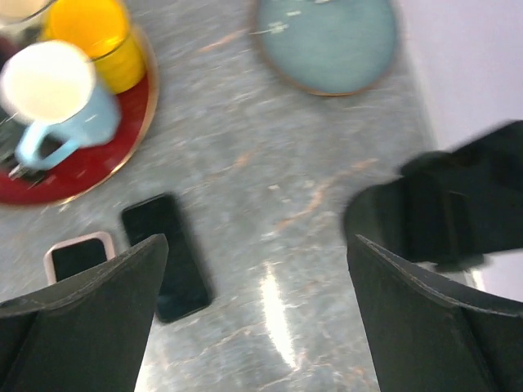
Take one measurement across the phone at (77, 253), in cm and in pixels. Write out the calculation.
True span ≈ 8.5 cm
Endpoints: (45, 267), (111, 240)
Span in pixels = sqrt((111 - 45)^2 + (267 - 240)^2) = 71 px
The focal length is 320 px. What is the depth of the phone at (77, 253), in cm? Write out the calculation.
Depth = focal length * true span / span in pixels = 320 * 8.5 / 71 = 38.3 cm
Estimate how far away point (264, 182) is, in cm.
42.5
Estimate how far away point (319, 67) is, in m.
0.45
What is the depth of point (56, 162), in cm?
34.4
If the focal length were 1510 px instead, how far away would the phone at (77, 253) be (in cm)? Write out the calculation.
Depth = focal length * true span / span in pixels = 1510 * 8.5 / 71 = 180.8 cm
